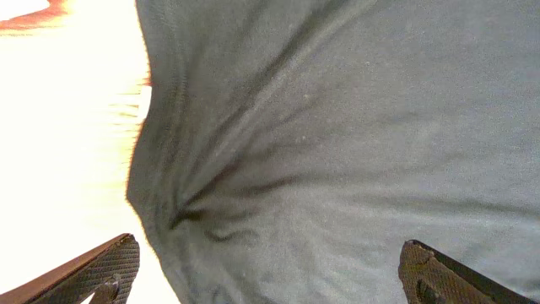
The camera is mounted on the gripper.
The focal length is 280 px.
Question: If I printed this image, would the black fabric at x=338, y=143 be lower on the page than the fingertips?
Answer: no

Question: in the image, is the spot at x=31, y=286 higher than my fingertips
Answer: no

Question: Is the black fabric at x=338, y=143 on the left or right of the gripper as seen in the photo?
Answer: right

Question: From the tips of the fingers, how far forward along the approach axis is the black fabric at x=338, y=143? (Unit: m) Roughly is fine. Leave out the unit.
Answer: 0.14

